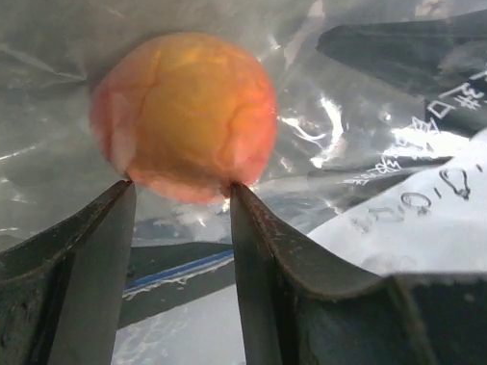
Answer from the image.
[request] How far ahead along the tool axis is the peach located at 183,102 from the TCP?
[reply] 1.2 cm
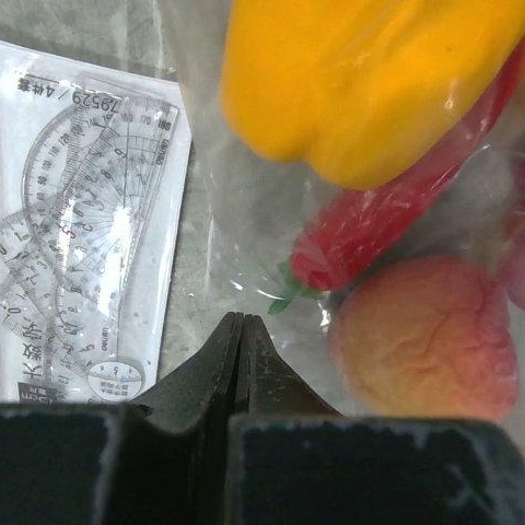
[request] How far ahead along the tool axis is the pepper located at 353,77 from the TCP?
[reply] 2.7 cm
